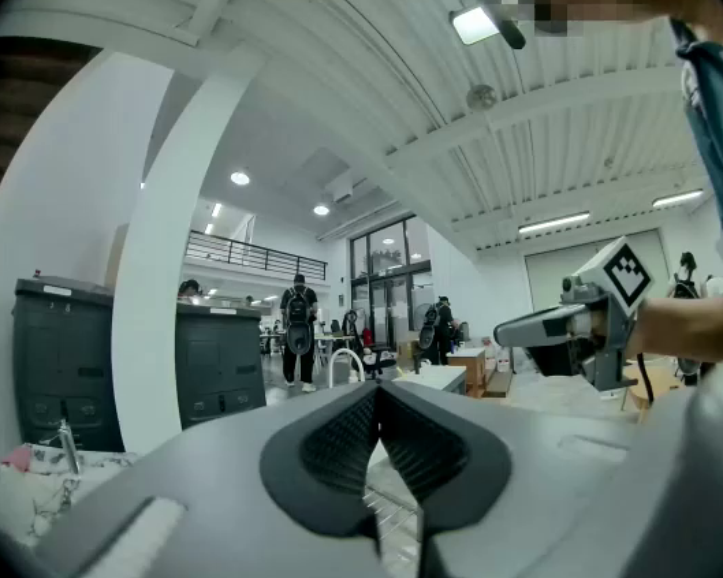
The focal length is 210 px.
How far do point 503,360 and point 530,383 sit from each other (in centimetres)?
85.8

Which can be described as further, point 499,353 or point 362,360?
point 499,353

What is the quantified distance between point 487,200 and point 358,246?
5.130 m

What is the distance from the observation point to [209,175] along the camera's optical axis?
4.364 metres

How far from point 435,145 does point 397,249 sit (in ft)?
15.824

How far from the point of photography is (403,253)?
6196 mm

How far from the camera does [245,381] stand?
98.8cm

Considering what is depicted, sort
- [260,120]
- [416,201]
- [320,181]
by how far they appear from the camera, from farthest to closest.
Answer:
[320,181] > [260,120] > [416,201]

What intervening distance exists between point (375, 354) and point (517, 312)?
356.8 cm

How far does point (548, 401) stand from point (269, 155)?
22.713ft

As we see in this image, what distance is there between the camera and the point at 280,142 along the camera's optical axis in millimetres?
3774

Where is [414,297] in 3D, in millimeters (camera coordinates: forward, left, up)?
(5841, -1549, -244)

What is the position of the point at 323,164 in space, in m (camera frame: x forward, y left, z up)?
(4.667, 1.006, 3.110)

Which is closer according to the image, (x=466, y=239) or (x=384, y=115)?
(x=384, y=115)

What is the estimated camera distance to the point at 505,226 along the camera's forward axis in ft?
10.945

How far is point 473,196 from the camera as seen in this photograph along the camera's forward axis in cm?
249.1

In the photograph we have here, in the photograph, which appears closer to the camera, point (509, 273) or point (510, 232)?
point (510, 232)

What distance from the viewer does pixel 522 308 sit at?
381.0 cm

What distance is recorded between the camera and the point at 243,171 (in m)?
4.509

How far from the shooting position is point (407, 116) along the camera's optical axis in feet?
4.701

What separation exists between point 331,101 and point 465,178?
177.8 cm

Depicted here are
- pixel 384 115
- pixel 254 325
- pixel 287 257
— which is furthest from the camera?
pixel 287 257

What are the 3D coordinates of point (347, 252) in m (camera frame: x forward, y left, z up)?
(7.333, 0.503, 1.332)
